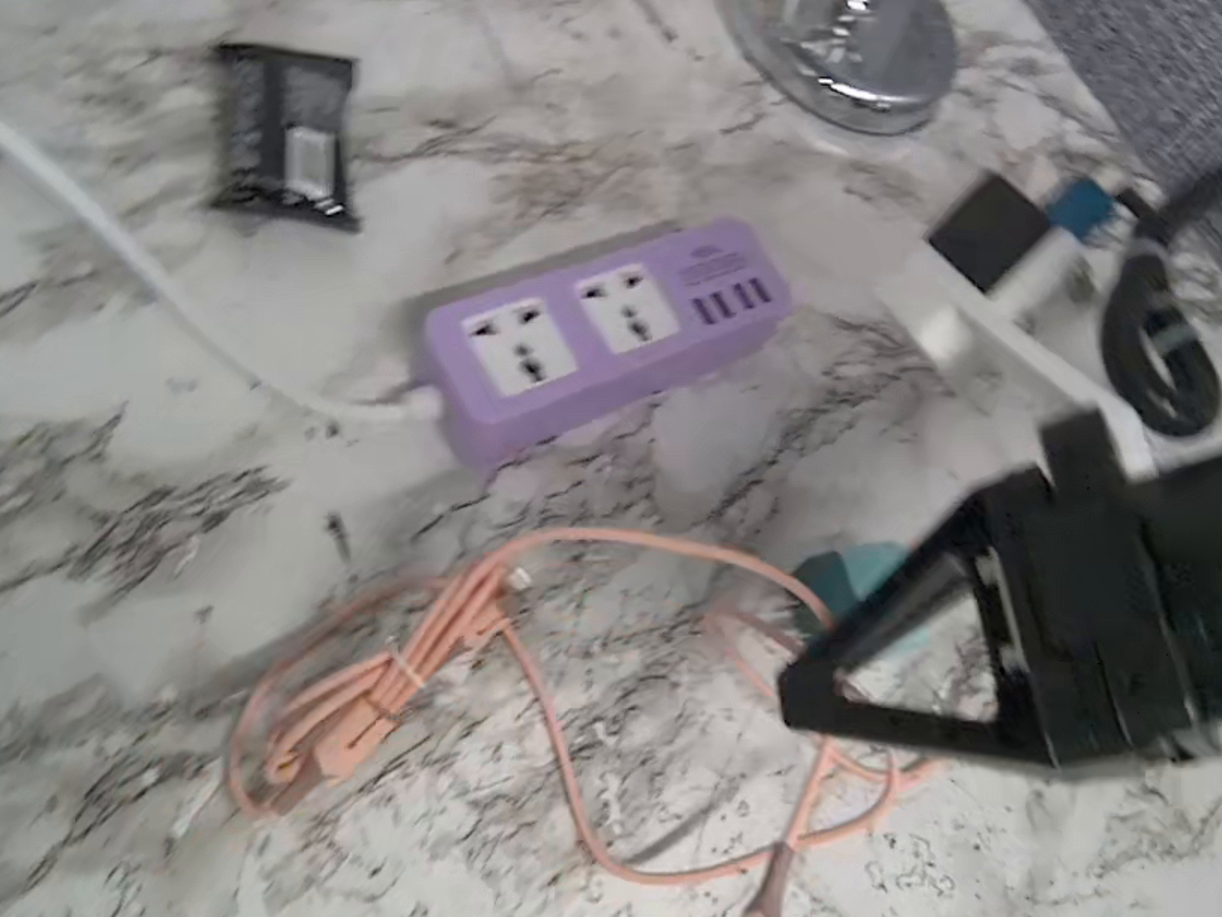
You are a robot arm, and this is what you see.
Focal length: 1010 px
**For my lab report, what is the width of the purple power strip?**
around 2.2 in

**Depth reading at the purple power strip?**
around 14.9 in

